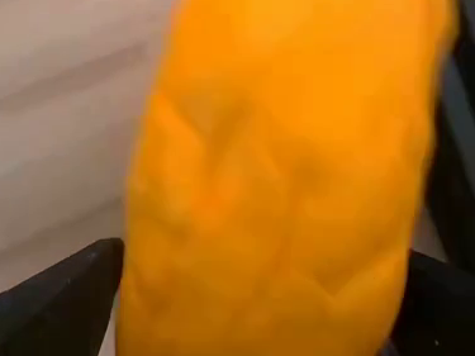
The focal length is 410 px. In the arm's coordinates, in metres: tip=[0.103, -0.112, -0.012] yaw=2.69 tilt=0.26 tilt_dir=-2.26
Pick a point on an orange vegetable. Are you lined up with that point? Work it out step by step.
Orange vegetable: at (281, 181)
Where the gripper would land: (248, 254)
Error right in the picture ≈ -0.002 m
Error up in the picture ≈ 0.024 m
Picture right, in the arm's axes = (cos(yaw), sin(yaw)) = (cos(2.69), sin(2.69)) = (-0.900, 0.436)
Picture up, in the arm's axes = (-sin(yaw), cos(yaw)) = (-0.436, -0.900)
Move = error right * picture right + error up * picture up = -0.002 * (-0.900, 0.436) + 0.024 * (-0.436, -0.900) = (-0.009, -0.022) m
New position = tip + move = (0.103, -0.112) + (-0.009, -0.022) = (0.094, -0.134) m
Length of the move = sqrt((-0.009)^2 + (-0.022)^2) = 0.024 m
Lined up (within 0.02 m)? 0.024 >= 0.02, so no
